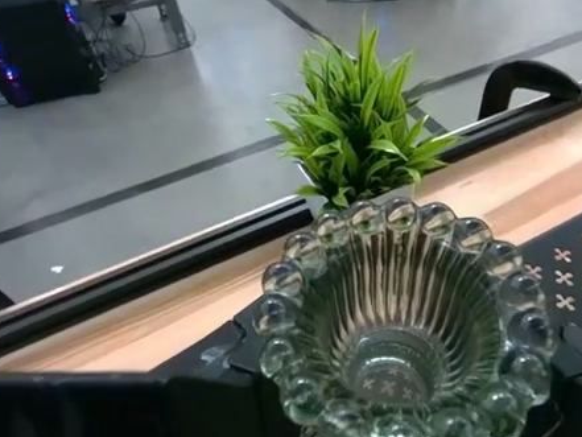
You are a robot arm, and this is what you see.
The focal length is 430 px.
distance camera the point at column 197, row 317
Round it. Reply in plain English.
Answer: That's 33 cm.
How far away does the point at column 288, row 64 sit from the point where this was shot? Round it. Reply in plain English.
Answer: Close to 249 cm.
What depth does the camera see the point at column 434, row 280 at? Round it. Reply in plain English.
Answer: Close to 8 cm.
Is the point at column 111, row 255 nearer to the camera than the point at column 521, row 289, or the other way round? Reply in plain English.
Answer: The point at column 521, row 289 is closer to the camera.
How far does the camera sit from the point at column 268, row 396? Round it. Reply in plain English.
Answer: The camera is 7 cm from the point at column 268, row 396.
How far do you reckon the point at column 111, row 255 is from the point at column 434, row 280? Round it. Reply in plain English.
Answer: Somewhere around 164 cm.
